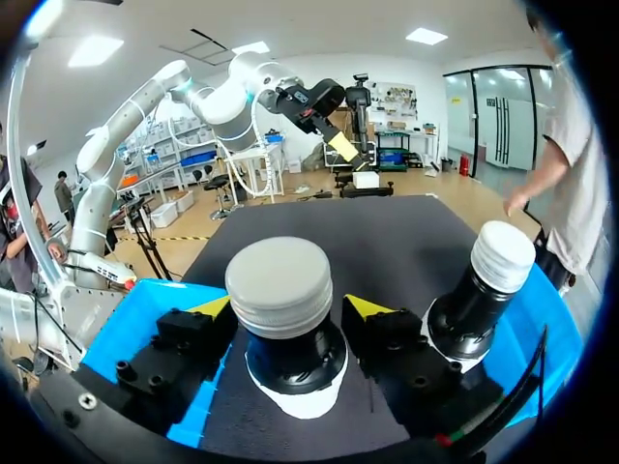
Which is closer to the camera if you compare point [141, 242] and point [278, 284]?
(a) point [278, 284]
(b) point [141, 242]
a
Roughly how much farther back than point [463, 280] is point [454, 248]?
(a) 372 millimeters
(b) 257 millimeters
b
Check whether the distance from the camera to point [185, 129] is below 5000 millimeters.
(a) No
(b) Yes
b
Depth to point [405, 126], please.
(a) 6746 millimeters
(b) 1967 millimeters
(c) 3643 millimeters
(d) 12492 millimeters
c
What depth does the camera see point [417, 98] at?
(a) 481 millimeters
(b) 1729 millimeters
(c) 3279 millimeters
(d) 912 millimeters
c
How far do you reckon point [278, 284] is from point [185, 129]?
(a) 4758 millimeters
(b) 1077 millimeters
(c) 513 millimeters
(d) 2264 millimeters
a
